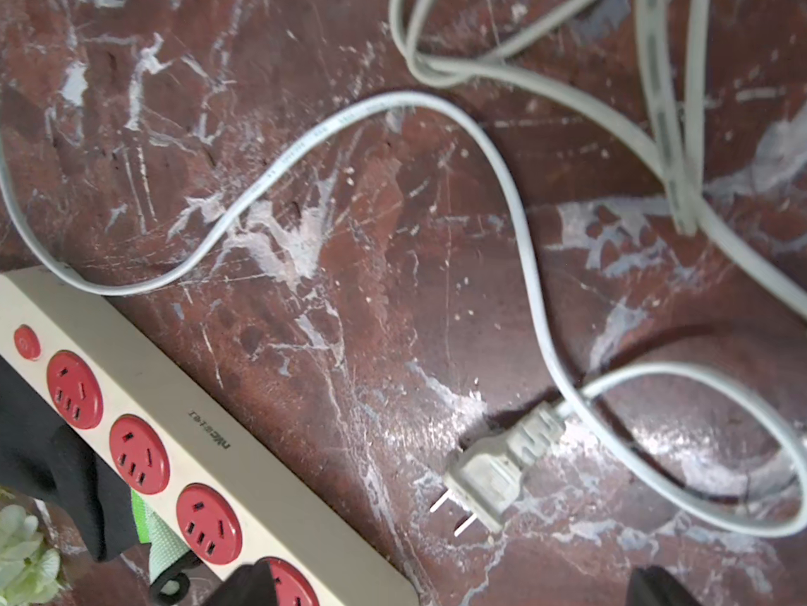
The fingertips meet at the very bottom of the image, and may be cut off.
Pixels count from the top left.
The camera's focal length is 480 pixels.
**Question:** How far apart sideways are the gripper tips and the plug at (x=483, y=478), and in what direction? [m] Answer in JSON. Positive means right.
**Answer:** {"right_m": 0.012}

**Question:** What's the fingertip-to-target distance if the target is the black glove? [m] Answer in JSON.
**Answer:** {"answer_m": 0.323}

**Question:** Measure the gap from the fingertips to the cream power strip at (x=201, y=470). [m] Answer in JSON.
**Answer:** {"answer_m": 0.151}

**Question:** Distance from the jaw tips to the plug at (x=483, y=478) along the approach axis? [m] Answer in JSON.
**Answer:** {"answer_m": 0.063}

